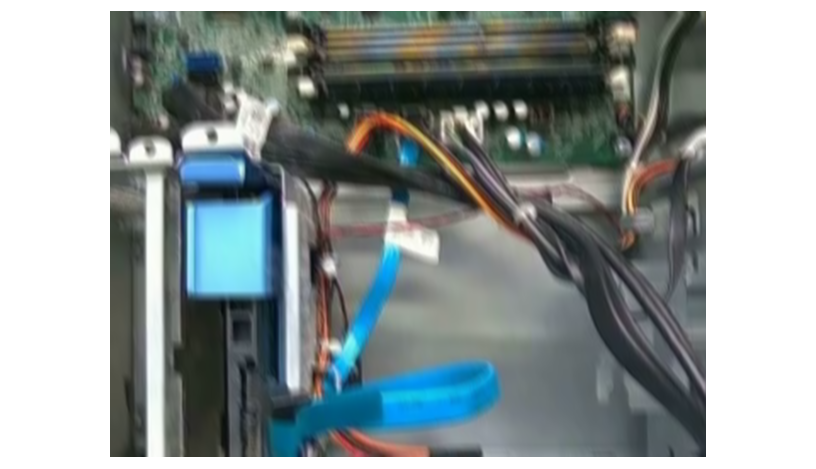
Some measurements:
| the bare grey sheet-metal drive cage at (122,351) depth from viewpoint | 31 cm |
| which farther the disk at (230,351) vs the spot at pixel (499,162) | the spot at pixel (499,162) |
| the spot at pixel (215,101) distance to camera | 32 cm |
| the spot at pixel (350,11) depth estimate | 33 cm |
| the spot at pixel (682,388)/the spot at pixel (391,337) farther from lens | the spot at pixel (391,337) |
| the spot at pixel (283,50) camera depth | 33 cm |
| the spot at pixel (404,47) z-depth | 33 cm |
